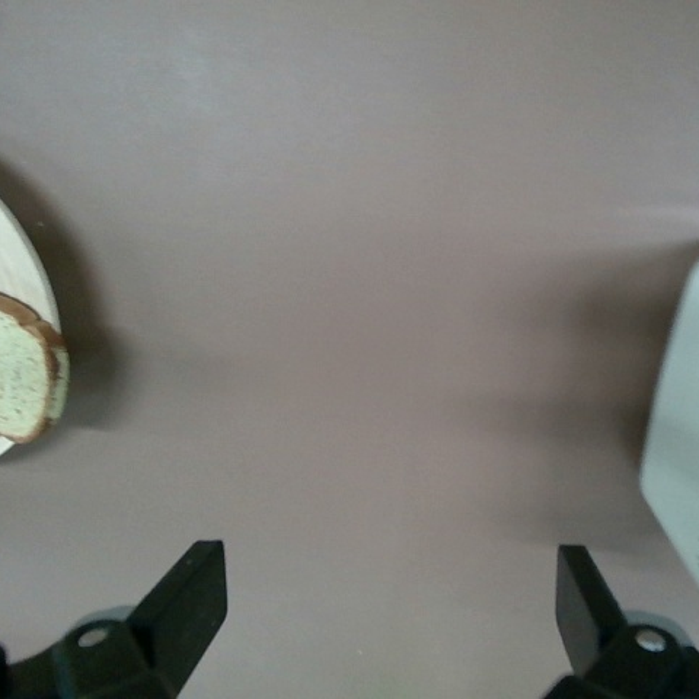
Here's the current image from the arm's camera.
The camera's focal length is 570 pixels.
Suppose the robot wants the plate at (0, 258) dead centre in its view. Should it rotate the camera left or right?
Left.
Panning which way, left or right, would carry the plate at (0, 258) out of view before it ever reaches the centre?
Right.
